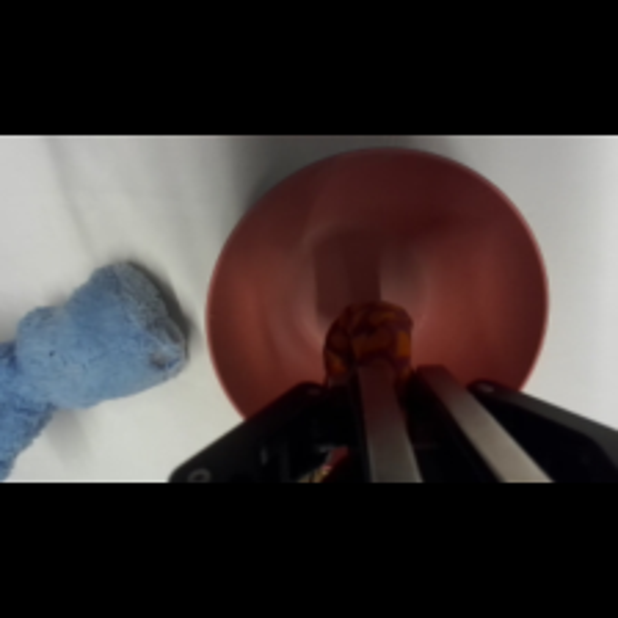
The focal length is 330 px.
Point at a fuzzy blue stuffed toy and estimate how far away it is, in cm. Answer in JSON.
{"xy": [84, 351], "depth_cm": 18.6}
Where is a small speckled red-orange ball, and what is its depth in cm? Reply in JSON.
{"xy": [368, 335], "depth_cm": 13.3}
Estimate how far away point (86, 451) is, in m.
0.262
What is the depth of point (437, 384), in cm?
10.1
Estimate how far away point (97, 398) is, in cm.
19.8
